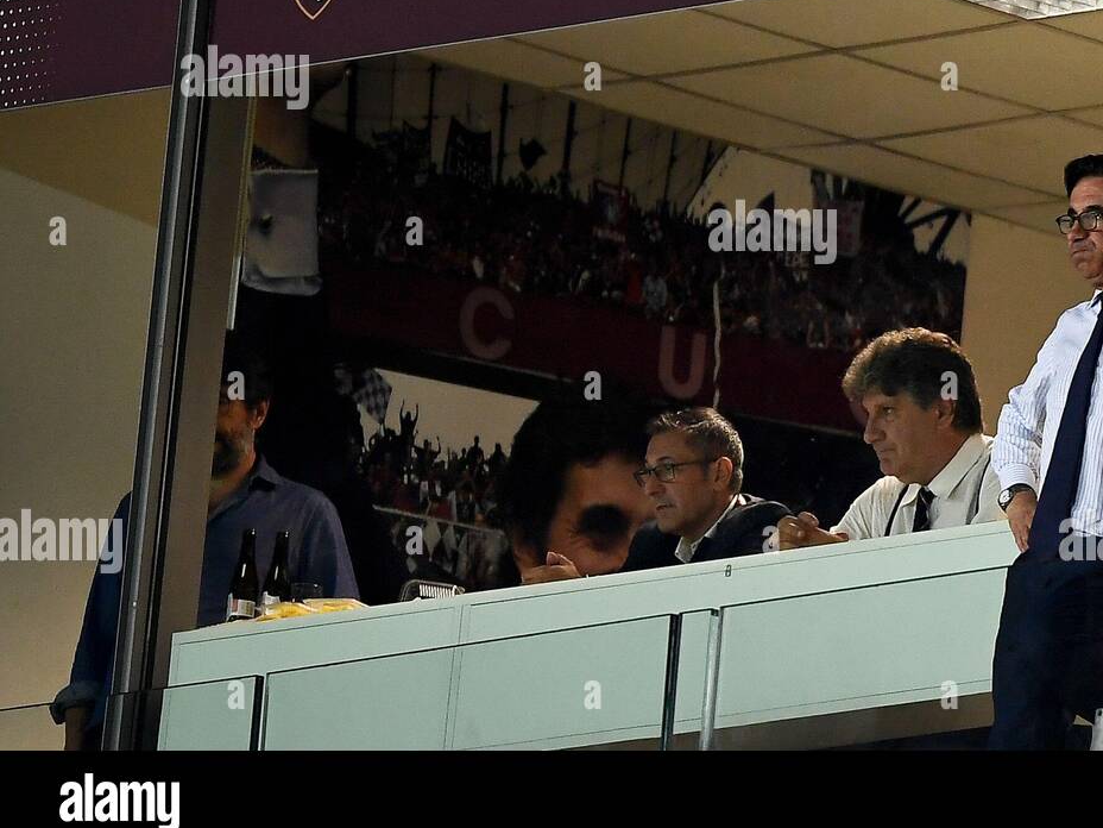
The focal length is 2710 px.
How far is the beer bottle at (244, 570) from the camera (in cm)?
630.9
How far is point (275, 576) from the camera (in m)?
6.289
